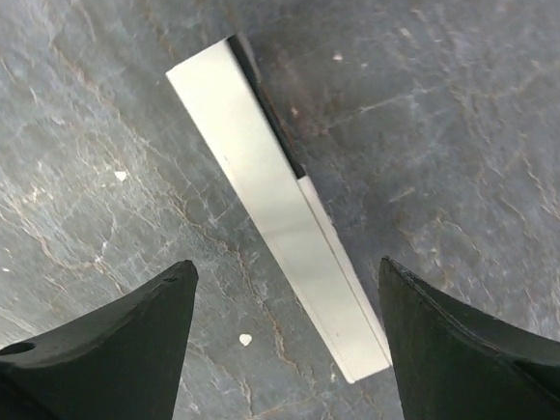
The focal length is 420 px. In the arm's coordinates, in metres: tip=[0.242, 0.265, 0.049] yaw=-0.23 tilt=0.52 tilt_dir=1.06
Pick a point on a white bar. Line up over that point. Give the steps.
White bar: at (278, 197)
Spot straight below the gripper: (282, 257)
Gap right in the image ~ -0.002 m
Gap up in the image ~ 0.024 m
Image right, in the arm's axes = (cos(yaw), sin(yaw)) = (cos(-0.23), sin(-0.23)) = (0.974, -0.228)
Image up, in the arm's axes = (-sin(yaw), cos(yaw)) = (0.228, 0.974)
Move = gap right * image right + gap up * image up = -0.002 * (0.974, -0.228) + 0.024 * (0.228, 0.974) = (0.004, 0.024) m
Goal = tip + move = (0.242, 0.265) + (0.004, 0.024) = (0.246, 0.289) m
Distance to move = sqrt(0.004**2 + 0.024**2) = 0.024 m
Lined up before the move (within 0.02 m)? 0.024 >= 0.02, so no
